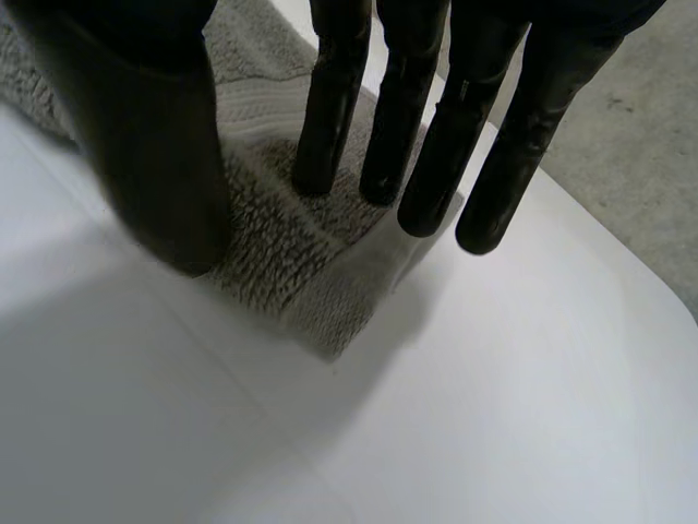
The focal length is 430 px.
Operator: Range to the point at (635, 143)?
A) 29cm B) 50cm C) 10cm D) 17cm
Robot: B)
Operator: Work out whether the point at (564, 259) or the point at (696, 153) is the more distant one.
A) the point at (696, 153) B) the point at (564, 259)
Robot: A)
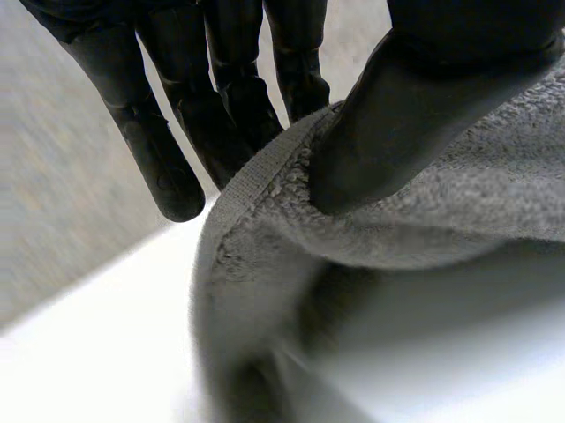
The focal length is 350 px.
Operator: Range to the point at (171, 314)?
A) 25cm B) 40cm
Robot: B)
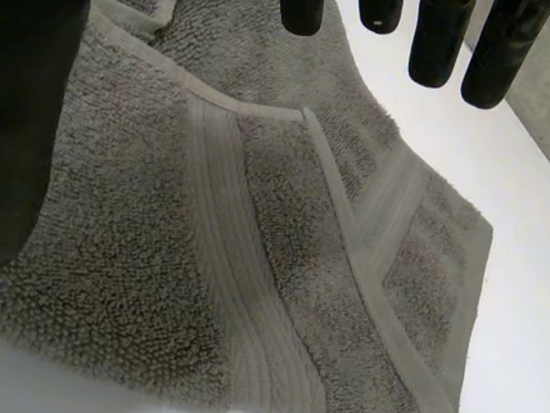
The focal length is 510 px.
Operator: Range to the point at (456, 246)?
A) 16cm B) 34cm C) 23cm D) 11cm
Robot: B)
